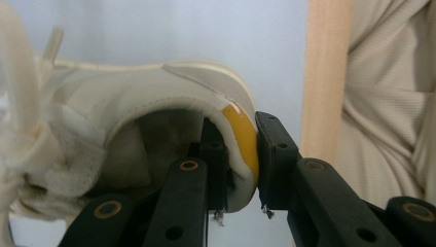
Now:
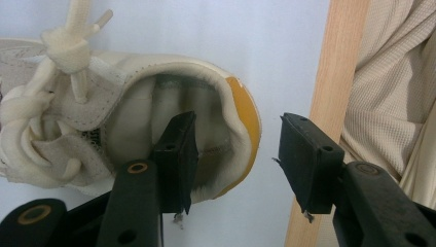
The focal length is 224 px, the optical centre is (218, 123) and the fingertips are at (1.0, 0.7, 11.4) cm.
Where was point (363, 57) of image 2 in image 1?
[362, 29]
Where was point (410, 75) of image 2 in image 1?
[414, 43]
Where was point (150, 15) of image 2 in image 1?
[143, 22]
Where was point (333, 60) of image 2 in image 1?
[324, 37]
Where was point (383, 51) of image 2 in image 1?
[382, 22]
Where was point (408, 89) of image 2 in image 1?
[414, 58]
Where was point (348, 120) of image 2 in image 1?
[352, 97]
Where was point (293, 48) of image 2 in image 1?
[278, 32]
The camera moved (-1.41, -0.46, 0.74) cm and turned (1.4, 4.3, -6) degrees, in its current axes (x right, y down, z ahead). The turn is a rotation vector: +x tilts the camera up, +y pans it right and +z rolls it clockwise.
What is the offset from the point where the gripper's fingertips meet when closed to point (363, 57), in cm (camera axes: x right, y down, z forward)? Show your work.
Match in image 1: (362, 29)
Lens distortion: small
Corrected for the turn = (362, 29) rotated by (-1.4, -4.3, 6) degrees = (346, 53)
Shift in x = 346 − 363 = -17 px
Pixels from centre = 346 − 218 = 128 px
Depth = (focal length × move right − pixels from centre × move ahead) / shift = (224 × (-1.41) − 128 × 0.74) / (-17) = (-315.84 − 94.72) / (-17) = -410.56 / (-17) = 24.2 cm
Right of the camera ≈ 15.9 cm
Down from the camera ≈ -7.3 cm
From the fingertips = (right, down, depth) − fingertips = (15.9, -7.3, 24.2) − (1.0, 0.7, 11.4) = (14.9, -8.0, 12.8) cm
Between the fingers? no
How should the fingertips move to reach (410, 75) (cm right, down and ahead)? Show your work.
Match in image 1: (414, 43)
Lens distortion: small
Corrected for the turn = (414, 43) rotated by (-1.4, -4.3, 6) degrees = (391, 72)
Shift in x = 391 − 410 = -19 px
Pixels from centre = 391 − 218 = 173 px
Depth = (focal length × move right − pixels from centre × move ahead) / shift = (224 × (-1.41) − 173 × 0.74) / (-19) = (-315.84 − 128.02) / (-19) = -443.86 / (-19) = 23.4 cm
Right of the camera ≈ 20.4 cm
Down from the camera ≈ -5.1 cm
From the fingertips = (right, down, depth) − fingertips = (20.4, -5.1, 23.4) − (1.0, 0.7, 11.4) = (19.4, -5.8, 12.0) cm
Between the fingers? no
